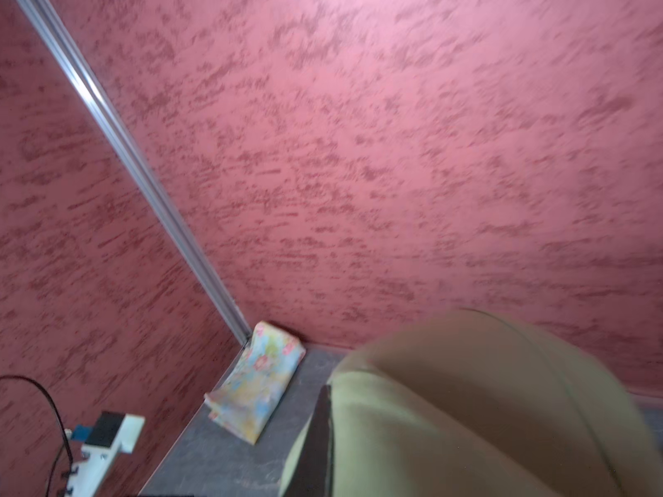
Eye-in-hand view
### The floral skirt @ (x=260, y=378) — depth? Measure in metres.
Approximately 0.725 m.

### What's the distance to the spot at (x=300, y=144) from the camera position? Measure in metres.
0.469 m from the camera.

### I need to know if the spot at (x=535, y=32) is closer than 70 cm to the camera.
yes

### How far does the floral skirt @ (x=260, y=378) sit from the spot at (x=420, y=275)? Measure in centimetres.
About 48.3 cm.

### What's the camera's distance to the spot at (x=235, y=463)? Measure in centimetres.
Close to 60.8 cm.

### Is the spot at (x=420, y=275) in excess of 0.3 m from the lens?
yes

